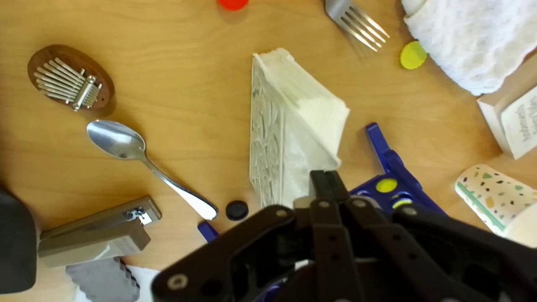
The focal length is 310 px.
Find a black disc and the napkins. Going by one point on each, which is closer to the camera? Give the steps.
Black disc: pixel (237, 209), depth ≈ 42.1 cm
Napkins: pixel (323, 109), depth ≈ 19.1 cm
Comparison: 19.1 < 42.1
Closer: napkins
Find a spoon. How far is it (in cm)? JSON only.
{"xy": [130, 147], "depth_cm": 33.5}
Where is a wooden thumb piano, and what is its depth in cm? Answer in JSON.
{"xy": [71, 79], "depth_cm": 28.3}
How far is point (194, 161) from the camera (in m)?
0.378
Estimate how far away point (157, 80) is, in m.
0.322
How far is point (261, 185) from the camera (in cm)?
32.9
